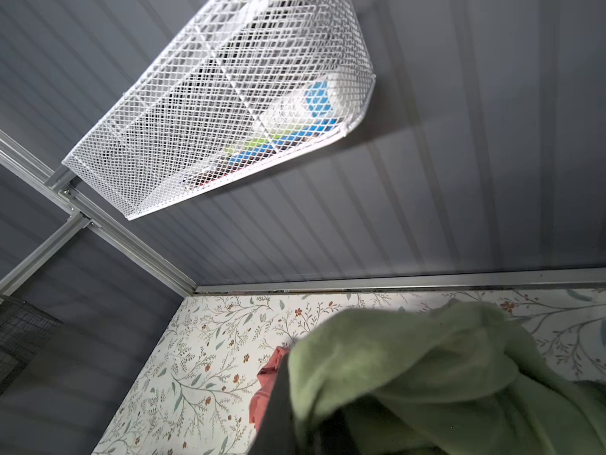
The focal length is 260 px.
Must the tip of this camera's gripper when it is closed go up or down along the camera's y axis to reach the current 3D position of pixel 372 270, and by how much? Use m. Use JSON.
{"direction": "down", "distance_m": 0.032}

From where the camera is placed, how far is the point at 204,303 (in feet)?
2.539

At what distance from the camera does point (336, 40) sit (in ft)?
0.610

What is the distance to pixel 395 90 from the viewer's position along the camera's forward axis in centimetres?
26.3

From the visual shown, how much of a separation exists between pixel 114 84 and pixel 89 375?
685 millimetres

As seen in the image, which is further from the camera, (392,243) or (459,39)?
(392,243)

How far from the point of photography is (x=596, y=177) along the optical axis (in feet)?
0.872

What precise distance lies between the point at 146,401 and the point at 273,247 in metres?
0.483

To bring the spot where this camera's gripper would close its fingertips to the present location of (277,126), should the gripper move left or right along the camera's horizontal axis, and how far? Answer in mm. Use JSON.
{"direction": "left", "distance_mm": 22}

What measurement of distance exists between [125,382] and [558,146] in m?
1.022

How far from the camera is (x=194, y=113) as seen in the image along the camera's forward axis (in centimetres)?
31.2

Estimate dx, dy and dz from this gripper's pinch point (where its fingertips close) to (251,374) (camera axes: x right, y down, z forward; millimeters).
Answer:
(-104, 229, 428)

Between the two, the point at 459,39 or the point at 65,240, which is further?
the point at 65,240

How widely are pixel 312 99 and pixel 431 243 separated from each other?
1.065 feet

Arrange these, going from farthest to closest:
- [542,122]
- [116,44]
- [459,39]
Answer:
[116,44] → [542,122] → [459,39]

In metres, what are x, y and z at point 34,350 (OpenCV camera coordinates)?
(-0.520, 0.223, 0.507)

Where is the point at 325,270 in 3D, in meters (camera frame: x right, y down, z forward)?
(0.050, 0.091, 0.577)

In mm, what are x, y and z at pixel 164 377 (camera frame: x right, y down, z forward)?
(-350, 355, 661)

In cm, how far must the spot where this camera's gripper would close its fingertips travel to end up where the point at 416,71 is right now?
26.9

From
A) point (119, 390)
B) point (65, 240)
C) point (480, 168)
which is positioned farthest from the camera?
point (119, 390)

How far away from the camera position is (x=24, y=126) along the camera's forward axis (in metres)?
0.535

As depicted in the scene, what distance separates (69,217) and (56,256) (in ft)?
0.318

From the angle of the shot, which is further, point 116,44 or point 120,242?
point 120,242

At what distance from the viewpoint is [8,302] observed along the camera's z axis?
1.856 feet

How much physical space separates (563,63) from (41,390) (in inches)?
40.45

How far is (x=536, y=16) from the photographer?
193 mm

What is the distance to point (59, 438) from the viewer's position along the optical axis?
616mm
